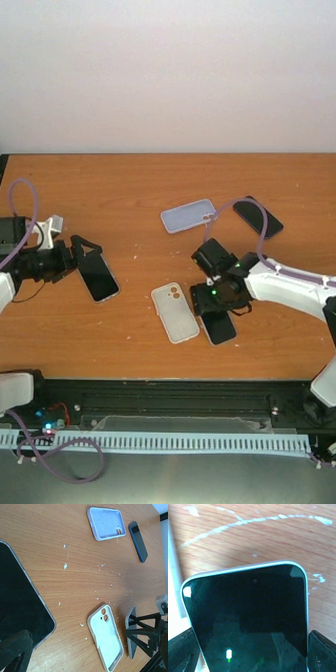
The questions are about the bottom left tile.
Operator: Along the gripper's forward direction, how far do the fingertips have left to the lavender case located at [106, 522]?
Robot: Looks like 33.0 cm.
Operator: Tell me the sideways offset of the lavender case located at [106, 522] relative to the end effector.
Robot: 2.6 cm right, more or less.
